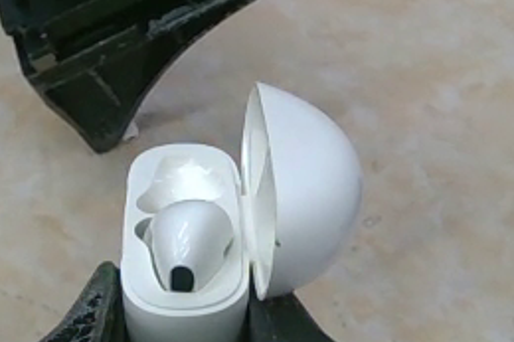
width (the white earbud) (centimetres): 1.3
depth reading for the white earbud (centimetres): 11.9
sensor-to-white charging case distance (centimetres): 11.4
